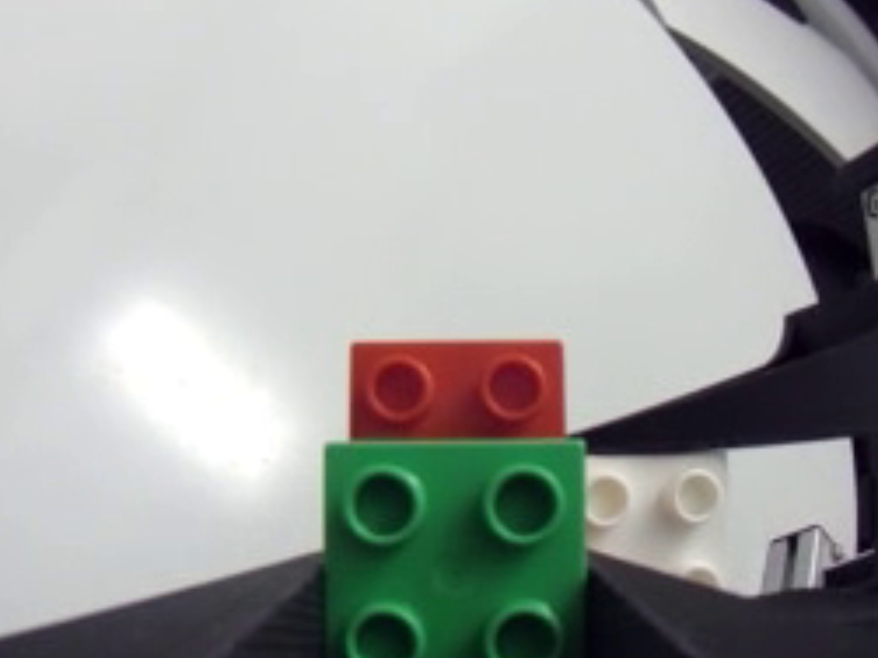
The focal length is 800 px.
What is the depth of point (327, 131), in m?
0.41
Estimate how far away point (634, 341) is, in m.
0.49
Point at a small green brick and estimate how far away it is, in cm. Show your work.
Location: (452, 516)
Edge pixels: (327, 570), (582, 570)
Size in pixels = 582 - 327 = 255 px
Physical size ≈ 3.2 cm
Depth = focal length · physical size / size in pixels = 800 · 3.2 / 255 = 10.0 cm
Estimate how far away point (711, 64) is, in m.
0.88
